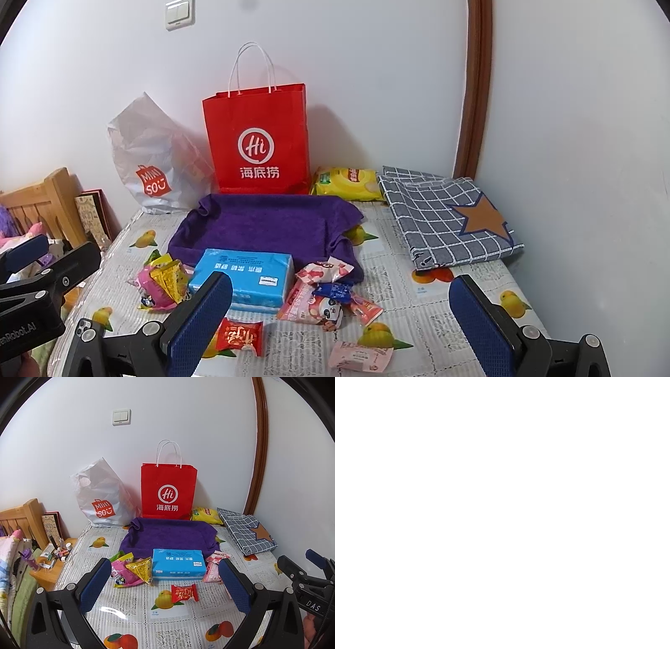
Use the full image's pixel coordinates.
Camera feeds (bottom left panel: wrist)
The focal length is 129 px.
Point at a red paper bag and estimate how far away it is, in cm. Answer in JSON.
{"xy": [168, 491], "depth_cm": 52.6}
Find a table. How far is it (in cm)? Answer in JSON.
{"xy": [136, 611], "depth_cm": 26.2}
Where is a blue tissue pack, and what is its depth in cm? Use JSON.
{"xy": [178, 565], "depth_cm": 34.1}
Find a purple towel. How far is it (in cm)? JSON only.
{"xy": [167, 537], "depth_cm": 53.0}
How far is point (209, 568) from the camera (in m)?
0.350
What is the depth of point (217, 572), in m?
0.329
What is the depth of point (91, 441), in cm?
46.7
